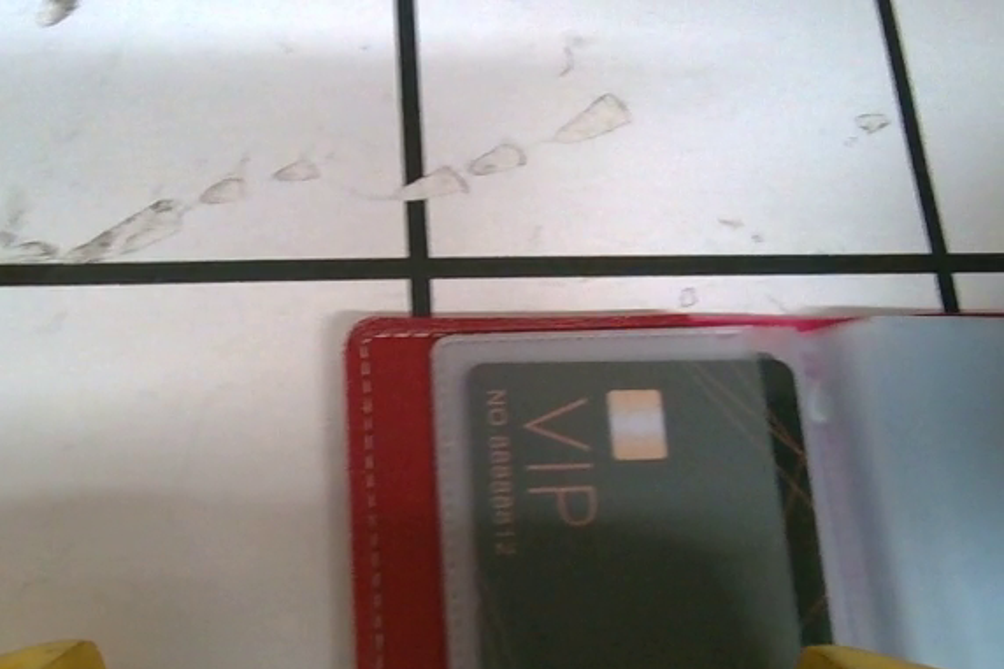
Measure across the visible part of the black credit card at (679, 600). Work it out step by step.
Actual span ~ 5.4 cm
Endpoints: (477, 610), (823, 594)
Apparent span = sqrt((823 - 477)**2 + (610 - 594)**2) = 346 px
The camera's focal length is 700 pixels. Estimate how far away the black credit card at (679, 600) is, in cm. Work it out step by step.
Distance = focal length * actual span / apparent span = 700 * 5.4 / 346 = 10.9 cm
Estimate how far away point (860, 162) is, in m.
0.13
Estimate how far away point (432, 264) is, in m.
0.12
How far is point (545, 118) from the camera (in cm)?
12.9
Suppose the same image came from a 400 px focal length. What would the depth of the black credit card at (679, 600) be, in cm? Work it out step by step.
Distance = focal length * actual span / apparent span = 400 * 5.4 / 346 = 6.2 cm
